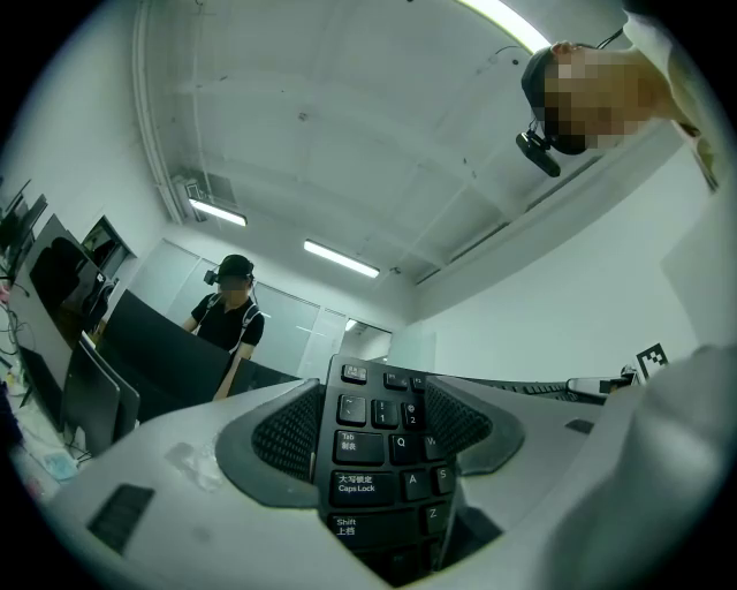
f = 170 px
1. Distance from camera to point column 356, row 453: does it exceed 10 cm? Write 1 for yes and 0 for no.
0
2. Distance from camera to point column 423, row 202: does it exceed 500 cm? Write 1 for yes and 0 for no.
0
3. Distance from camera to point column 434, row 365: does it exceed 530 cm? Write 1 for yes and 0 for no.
0
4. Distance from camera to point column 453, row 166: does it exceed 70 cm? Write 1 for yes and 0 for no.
1
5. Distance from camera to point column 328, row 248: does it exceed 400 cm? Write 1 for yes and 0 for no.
0
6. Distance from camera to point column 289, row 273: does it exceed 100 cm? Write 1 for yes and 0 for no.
1
